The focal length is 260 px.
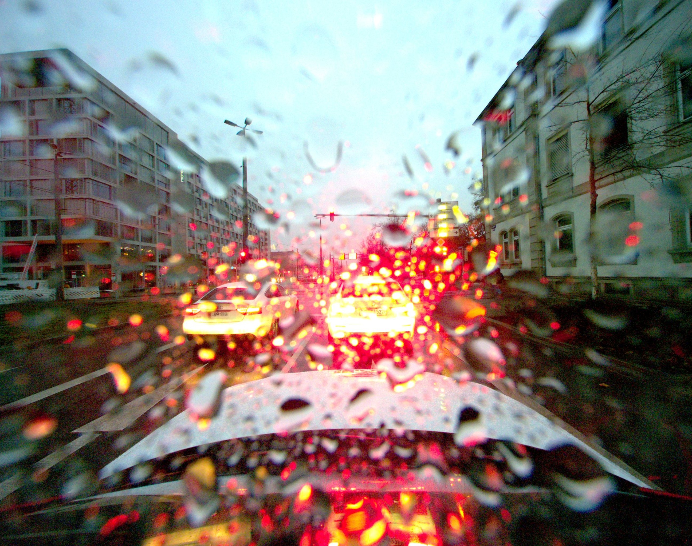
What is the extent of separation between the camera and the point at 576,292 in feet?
37.0

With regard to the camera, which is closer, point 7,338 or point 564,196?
point 7,338

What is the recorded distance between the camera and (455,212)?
16.0 metres

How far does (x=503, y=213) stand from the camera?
636 inches

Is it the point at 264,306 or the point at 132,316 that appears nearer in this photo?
the point at 264,306

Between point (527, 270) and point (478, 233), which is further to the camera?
point (478, 233)

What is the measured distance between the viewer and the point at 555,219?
41.0ft

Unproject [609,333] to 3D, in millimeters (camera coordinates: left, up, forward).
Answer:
(-5274, -1256, 5278)

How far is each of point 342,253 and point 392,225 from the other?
52797 millimetres

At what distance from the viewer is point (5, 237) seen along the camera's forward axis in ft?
133

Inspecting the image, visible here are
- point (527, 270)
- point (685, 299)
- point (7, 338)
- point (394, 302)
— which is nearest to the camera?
point (394, 302)

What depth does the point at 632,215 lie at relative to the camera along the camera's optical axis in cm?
893

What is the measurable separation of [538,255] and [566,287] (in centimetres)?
201

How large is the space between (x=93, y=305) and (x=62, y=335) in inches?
522

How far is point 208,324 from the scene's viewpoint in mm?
5139

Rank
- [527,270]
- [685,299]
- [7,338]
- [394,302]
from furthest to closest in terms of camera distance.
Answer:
[527,270], [685,299], [7,338], [394,302]

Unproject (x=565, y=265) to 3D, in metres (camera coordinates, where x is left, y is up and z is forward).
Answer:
(-9.91, 0.29, 11.94)

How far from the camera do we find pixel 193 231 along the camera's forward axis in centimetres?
6224

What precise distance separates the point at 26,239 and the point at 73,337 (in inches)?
2168

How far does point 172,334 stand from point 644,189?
561 inches

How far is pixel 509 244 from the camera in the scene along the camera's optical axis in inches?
621

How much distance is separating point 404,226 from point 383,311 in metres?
12.8

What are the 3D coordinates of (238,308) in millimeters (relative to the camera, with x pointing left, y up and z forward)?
(2261, -740, 5219)
